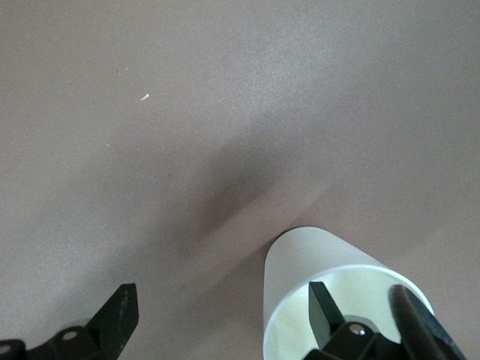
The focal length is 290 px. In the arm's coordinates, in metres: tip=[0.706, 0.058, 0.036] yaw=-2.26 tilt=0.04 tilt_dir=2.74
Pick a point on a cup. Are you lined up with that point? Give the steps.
Cup: at (309, 254)
Where the gripper would land: (225, 259)
Offset right in the image ≈ 0.046 m
Offset up in the image ≈ 0.025 m
Image right, in the arm's axes = (cos(yaw), sin(yaw)) = (cos(-2.26), sin(-2.26)) = (-0.636, -0.772)
Image up, in the arm's axes = (-sin(yaw), cos(yaw)) = (0.772, -0.636)
Move = offset right × image right + offset up × image up = 0.046 × (-0.636, -0.772) + 0.025 × (0.772, -0.636) = (-0.010, -0.051) m
Target = tip + move = (0.706, 0.058) + (-0.010, -0.051) = (0.696, 0.007) m
Length of the move = √((-0.010)² + (-0.051)²) = 0.052 m
Lined up (within 0.02 m)? 0.052 ≥ 0.02, so no
